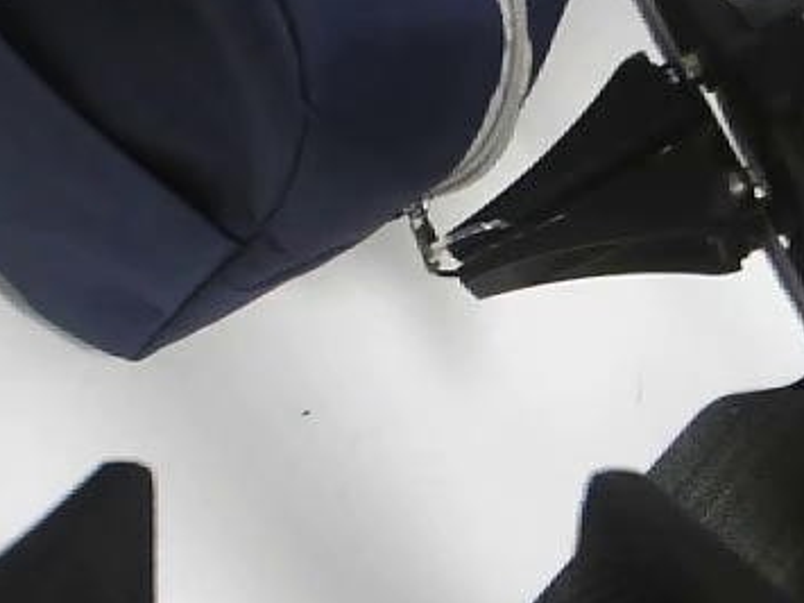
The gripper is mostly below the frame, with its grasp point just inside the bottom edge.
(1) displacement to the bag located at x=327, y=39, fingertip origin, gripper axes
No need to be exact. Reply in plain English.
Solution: About 1 cm to the left, 4 cm up and 8 cm forward.
